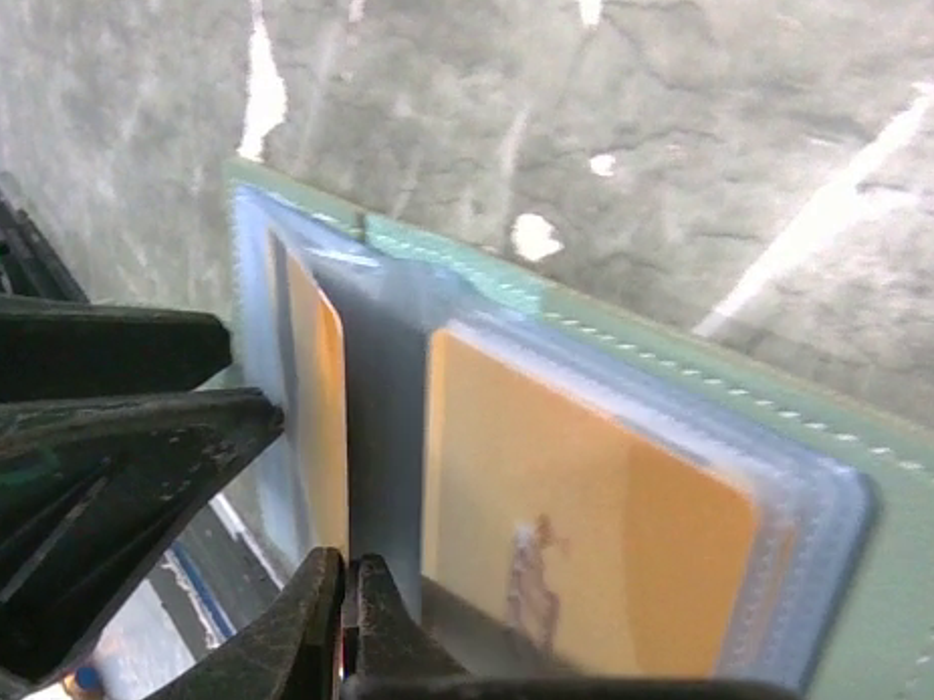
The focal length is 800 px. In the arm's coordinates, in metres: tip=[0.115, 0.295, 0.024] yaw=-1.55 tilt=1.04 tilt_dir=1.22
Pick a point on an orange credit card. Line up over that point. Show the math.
Orange credit card: pixel (596, 539)
Going straight down, the gripper lands at: (400, 543)
Error right in the image: about 0.045 m
Error up in the image: about 0.029 m
Image right, in the arm's axes = (cos(yaw), sin(yaw)) = (cos(-1.55), sin(-1.55)) = (0.021, -1.000)
Image up, in the arm's axes = (-sin(yaw), cos(yaw)) = (1.000, 0.021)
Move = error right * image right + error up * image up = 0.045 * (0.021, -1.000) + 0.029 * (1.000, 0.021) = (0.030, -0.044) m
New position = tip + move = (0.115, 0.295) + (0.030, -0.044) = (0.145, 0.251) m
Length of the move = sqrt(0.030^2 + (-0.044)^2) = 0.053 m
Lined up to begin with (within 0.02 m)? 0.053 >= 0.02, so no
